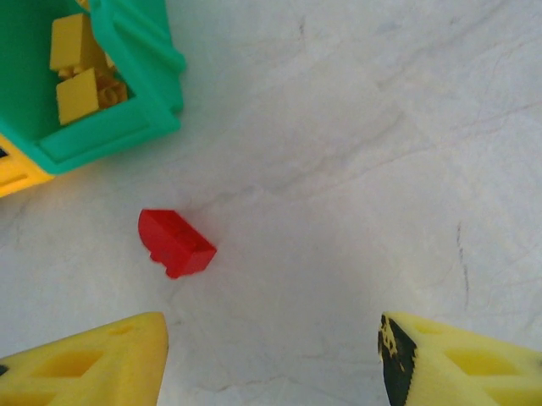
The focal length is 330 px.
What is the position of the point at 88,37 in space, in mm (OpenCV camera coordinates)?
(-132, -123, 243)

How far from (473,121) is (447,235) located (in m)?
0.06

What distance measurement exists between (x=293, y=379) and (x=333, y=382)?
25 mm

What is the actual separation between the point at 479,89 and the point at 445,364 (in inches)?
6.43

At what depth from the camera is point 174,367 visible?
240mm

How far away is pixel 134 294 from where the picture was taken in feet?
0.84

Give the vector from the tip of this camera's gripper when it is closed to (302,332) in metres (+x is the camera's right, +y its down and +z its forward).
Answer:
(0.020, 0.044, 0.111)

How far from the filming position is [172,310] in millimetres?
242

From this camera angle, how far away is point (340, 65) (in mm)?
202

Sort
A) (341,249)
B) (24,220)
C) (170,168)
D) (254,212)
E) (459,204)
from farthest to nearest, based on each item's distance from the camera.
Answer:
(24,220) > (170,168) > (254,212) > (341,249) > (459,204)

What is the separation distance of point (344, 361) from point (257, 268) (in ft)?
0.25

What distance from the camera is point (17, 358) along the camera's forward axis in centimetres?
6.7

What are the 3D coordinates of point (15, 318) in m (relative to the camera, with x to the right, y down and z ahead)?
(-0.238, 0.108, 0.311)

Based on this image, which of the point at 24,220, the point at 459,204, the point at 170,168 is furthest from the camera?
the point at 24,220

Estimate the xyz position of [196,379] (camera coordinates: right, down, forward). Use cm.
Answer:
(-4.9, 12.3, 23.2)

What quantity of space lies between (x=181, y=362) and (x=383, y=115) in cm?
21.4

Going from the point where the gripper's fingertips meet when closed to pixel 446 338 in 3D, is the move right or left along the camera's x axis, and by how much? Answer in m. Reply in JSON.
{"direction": "right", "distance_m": 0.038}

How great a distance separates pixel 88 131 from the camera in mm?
223

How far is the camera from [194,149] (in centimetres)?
24.1

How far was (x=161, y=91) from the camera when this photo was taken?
209mm

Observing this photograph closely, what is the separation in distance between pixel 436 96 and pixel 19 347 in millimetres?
397

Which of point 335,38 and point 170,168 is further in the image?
point 170,168

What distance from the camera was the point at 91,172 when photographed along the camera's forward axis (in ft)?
0.92

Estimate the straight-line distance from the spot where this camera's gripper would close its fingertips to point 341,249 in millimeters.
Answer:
113

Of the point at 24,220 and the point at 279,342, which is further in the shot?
the point at 24,220

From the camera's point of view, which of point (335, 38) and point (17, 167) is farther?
point (17, 167)

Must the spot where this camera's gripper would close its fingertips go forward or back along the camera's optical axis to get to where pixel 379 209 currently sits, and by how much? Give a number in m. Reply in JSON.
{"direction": "forward", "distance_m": 0.097}
